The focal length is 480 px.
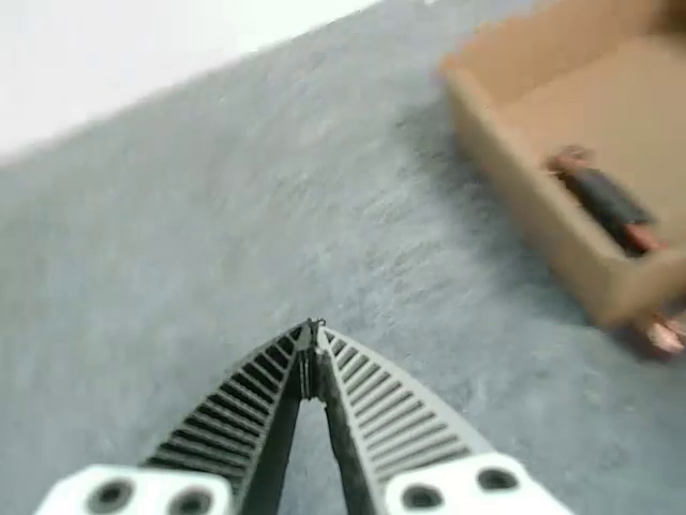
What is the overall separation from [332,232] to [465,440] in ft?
0.66

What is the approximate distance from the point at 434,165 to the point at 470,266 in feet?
0.24

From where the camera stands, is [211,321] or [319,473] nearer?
[319,473]

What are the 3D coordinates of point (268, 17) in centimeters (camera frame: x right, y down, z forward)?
(-6.4, -20.6, 42.0)

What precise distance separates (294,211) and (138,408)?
0.459 feet

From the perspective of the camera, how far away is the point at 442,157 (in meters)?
0.28

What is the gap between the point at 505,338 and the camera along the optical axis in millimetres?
210

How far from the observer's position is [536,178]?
0.646 feet

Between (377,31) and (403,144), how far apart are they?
0.13 meters

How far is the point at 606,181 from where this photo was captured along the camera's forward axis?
0.711 ft

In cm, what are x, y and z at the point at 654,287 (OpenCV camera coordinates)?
(11.4, 1.1, 17.8)

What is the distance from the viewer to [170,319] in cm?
28.8

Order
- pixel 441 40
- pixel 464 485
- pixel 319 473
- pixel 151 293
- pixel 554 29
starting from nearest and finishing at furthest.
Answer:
pixel 464 485
pixel 319 473
pixel 554 29
pixel 151 293
pixel 441 40

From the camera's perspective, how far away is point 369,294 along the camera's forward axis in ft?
0.81

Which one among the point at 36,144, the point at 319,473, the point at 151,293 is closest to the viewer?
the point at 319,473

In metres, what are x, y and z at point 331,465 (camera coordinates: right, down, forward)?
(-0.005, 0.089, 0.208)

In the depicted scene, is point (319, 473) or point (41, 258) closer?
point (319, 473)

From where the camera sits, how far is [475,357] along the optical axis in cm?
21.0

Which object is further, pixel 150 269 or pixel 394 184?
pixel 150 269

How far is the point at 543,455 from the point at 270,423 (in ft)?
0.44

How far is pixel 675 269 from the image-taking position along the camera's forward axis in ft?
0.56

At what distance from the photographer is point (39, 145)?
476 mm

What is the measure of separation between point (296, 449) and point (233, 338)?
73 mm
